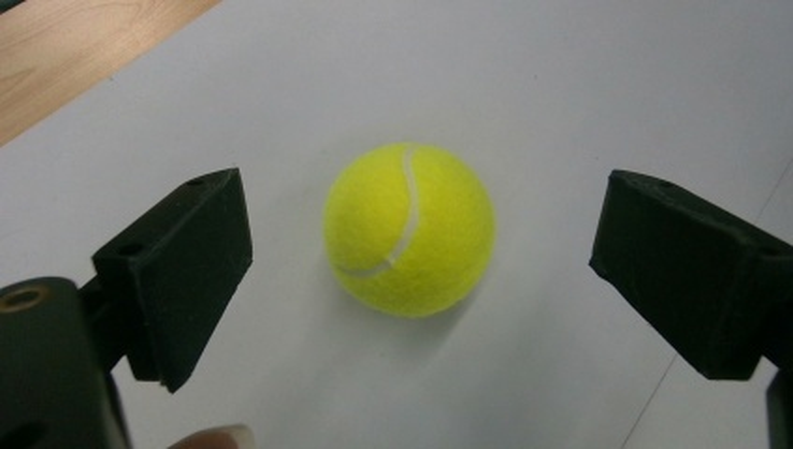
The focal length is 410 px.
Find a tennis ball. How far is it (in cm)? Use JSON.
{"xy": [408, 210], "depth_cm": 12.8}
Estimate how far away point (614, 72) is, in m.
0.238
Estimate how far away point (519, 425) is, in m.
0.167
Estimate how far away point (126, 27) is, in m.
0.246
